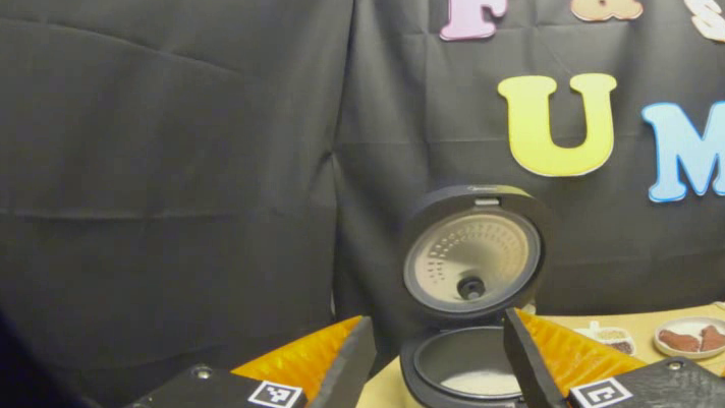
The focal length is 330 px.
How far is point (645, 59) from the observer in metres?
0.619

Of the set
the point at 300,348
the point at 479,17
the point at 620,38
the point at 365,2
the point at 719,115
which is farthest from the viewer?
the point at 365,2

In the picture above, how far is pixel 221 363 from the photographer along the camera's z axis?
71.3 cm

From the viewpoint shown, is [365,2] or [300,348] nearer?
[300,348]

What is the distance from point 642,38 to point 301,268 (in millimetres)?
1386

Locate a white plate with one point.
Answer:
(693,338)

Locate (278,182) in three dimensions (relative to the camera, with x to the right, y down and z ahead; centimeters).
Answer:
(-24.8, -6.3, 93.5)

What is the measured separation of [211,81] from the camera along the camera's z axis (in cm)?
72.8

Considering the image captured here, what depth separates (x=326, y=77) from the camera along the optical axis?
3.562 ft

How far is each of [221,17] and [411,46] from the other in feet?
2.232

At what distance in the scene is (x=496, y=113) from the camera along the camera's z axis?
2.880ft

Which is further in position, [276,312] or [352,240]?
[352,240]

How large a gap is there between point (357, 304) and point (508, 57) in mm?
1097

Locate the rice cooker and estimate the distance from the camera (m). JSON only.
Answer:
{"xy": [468, 394], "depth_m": 0.344}

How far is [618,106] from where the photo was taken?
684 millimetres

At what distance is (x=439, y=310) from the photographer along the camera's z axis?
52.2 cm

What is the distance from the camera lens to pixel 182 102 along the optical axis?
669mm

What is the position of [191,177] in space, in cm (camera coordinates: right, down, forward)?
(-41.6, -5.2, 70.9)

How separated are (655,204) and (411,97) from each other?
87.3cm
